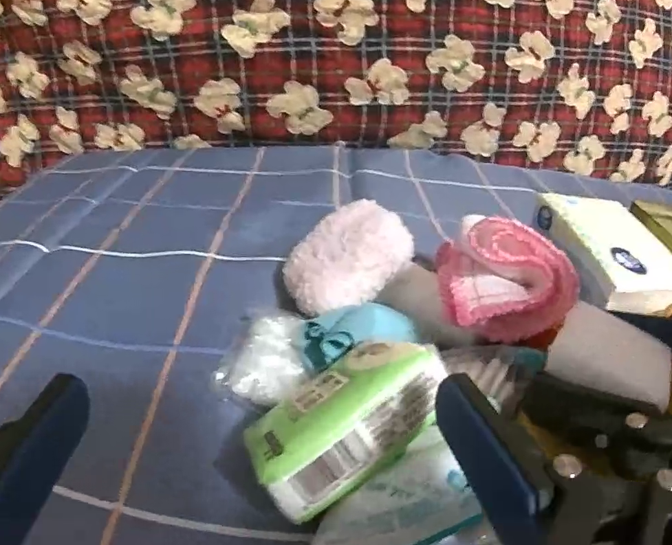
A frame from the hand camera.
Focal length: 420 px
Does the camera see the teal pouch seen at (352, 330) from a shorter distance than the tissue box seen at (616, 248)?
yes
The wipes packet seen at (397, 508) is how far from the camera? Reply in plain English.
From the look of it, the wipes packet seen at (397, 508) is 112 mm from the camera.
How far off is the green pack seen at (341, 434) from whoever took this picture? Reply in plain English.
The z-distance from the camera to the green pack seen at (341, 434) is 121 mm.
How far is the teal pouch seen at (352, 330) from the tissue box seen at (616, 248)? Reply in plain English.
Measured point to point, the teal pouch seen at (352, 330) and the tissue box seen at (616, 248) are 190 mm apart.
What's the z-distance of the pink knit cloth seen at (507, 275) from the camera? Reply in plain English.
From the lens, the pink knit cloth seen at (507, 275) is about 173 mm away.
Does the surface at (181, 62) fall at a range of less than 900 mm from the camera?
yes
how far away is the fluffy pink roll seen at (344, 256) from the camera in this shot
Reply in plain English.
The camera is separated from the fluffy pink roll seen at (344, 256) by 216 mm.
How far off is the surface at (11, 475) from whoever took this picture? Reply in plain English.
The surface at (11, 475) is at a depth of 55 mm.
